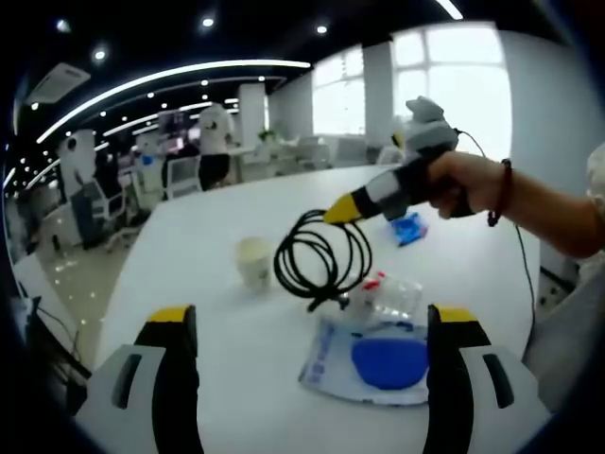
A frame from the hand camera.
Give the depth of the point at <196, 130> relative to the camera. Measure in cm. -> Approximately 206.7 centimeters.
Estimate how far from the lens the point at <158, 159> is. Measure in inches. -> Depth: 145.0 inches.
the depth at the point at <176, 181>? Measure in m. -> It's 1.861 meters away.
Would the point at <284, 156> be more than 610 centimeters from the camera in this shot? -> No
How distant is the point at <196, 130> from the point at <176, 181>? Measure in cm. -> Roughly 74.4 centimeters.
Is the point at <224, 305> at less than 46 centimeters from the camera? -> Yes
